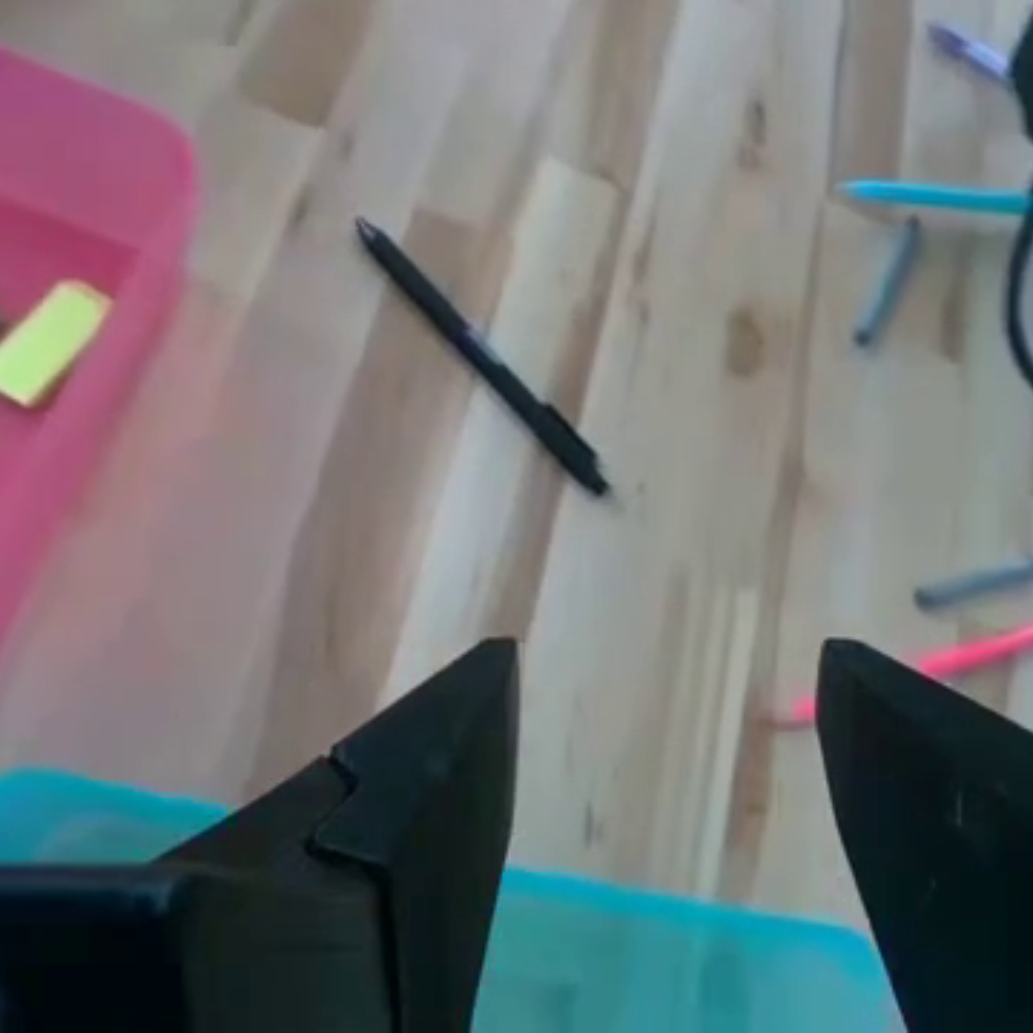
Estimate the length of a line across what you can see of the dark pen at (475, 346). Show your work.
Real size ≈ 14.5 cm
Endpoints: (358, 218), (606, 489)
Apparent size = √((606 − 358)² + (489 − 218)²) = 367 px
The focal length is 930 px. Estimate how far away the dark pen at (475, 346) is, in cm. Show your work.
Distance = focal length × real size / apparent size = 930 × 14.5 / 367 = 36.7 cm
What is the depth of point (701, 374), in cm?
40.1
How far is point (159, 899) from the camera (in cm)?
3.5
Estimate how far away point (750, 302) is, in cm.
42.2
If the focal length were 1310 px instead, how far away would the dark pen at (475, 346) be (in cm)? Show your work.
Distance = focal length × real size / apparent size = 1310 × 14.5 / 367 = 51.8 cm
